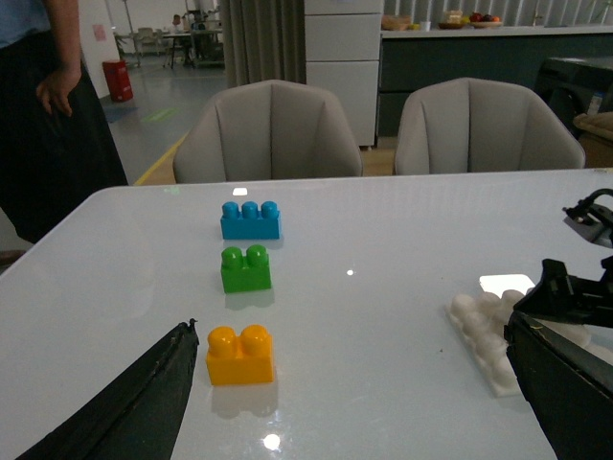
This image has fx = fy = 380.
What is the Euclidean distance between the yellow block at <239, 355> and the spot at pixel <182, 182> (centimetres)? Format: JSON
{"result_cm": 70.5}
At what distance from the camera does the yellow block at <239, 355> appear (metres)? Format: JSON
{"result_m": 0.368}
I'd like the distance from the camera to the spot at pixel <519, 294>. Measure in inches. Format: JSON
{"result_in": 17.7}
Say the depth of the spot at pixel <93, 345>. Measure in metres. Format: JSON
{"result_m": 0.447}
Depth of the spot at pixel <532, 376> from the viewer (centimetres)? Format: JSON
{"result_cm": 8.9}
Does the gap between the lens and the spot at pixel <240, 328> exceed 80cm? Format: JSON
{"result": false}
